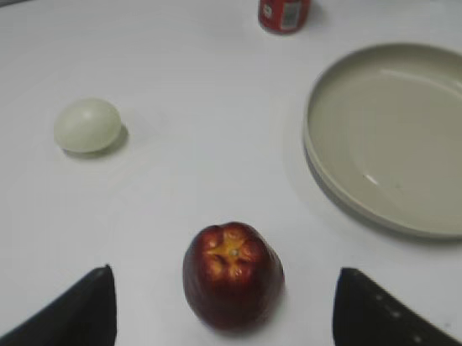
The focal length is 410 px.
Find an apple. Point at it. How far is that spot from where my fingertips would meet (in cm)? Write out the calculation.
Where the fingertips would meet: pixel (225, 301), depth ≈ 12.0 cm
Apple: pixel (232, 274), depth ≈ 24.7 cm
Ahead = object depth - fingertip depth = 24.7 - 12.0 = 12.7 cm
Right of the fingertips ≈ 0.7 cm
Down from the fingertips ≈ 1.8 cm
Distance = √(ahead² + right² + down²) = √(12.7² + 0.7² + 1.8²) = 12.8 cm
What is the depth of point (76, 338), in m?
0.09
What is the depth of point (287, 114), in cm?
38.5
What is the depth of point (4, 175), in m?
0.36
